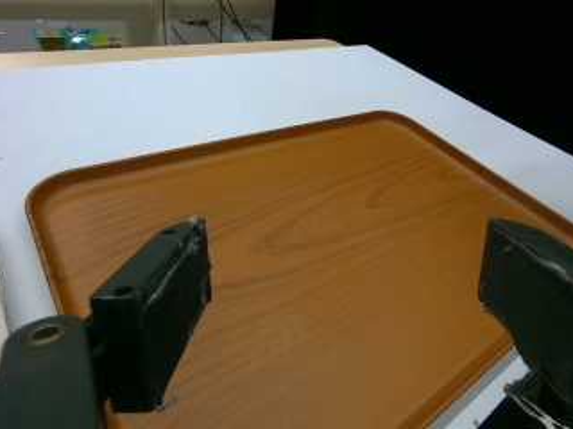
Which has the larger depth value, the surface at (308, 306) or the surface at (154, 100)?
the surface at (154, 100)
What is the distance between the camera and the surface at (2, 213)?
11in
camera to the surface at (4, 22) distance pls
51in
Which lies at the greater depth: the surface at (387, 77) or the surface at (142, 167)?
the surface at (387, 77)
